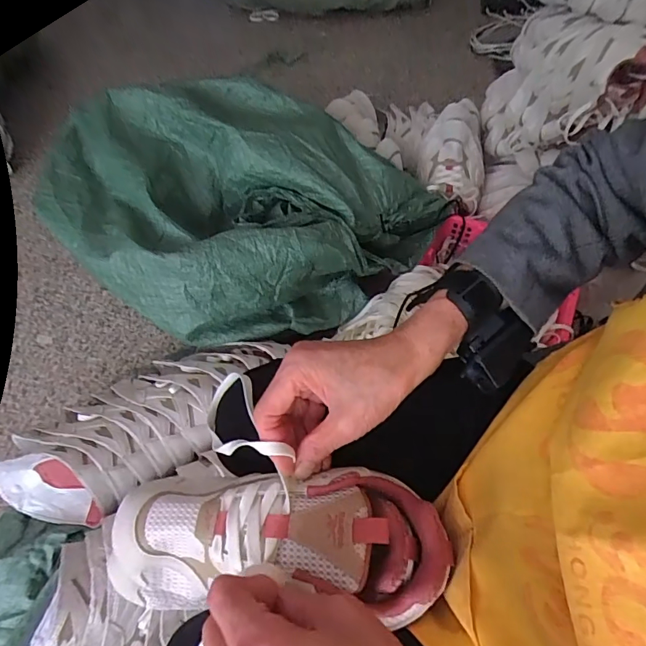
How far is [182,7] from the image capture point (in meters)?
1.116

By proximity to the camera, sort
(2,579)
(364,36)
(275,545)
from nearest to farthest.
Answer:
(275,545) < (2,579) < (364,36)

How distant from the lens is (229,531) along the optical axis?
295 millimetres

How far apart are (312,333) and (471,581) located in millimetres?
528

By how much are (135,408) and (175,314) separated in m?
0.152

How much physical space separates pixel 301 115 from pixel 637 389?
2.236 feet

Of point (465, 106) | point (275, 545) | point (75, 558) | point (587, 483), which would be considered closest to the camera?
point (587, 483)

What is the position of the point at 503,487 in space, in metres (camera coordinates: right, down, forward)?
(0.121, 0.111, 0.291)

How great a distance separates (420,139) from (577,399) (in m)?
0.771

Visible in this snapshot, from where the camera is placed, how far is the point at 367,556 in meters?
0.277

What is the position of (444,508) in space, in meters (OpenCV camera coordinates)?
(0.094, 0.143, 0.332)

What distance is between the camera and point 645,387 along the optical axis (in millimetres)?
204

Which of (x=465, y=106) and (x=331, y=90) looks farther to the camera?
(x=331, y=90)

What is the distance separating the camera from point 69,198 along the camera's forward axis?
66.4cm

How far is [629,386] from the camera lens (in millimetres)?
212

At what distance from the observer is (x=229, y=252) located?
2.108ft

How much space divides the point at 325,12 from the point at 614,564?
106.0 cm

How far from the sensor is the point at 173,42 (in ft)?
4.030

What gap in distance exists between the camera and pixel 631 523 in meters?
0.191

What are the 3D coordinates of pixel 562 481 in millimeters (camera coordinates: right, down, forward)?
(135, 89, 243)

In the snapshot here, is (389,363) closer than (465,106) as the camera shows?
Yes

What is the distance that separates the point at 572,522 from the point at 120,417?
1.955 ft

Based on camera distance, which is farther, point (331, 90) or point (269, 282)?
point (331, 90)
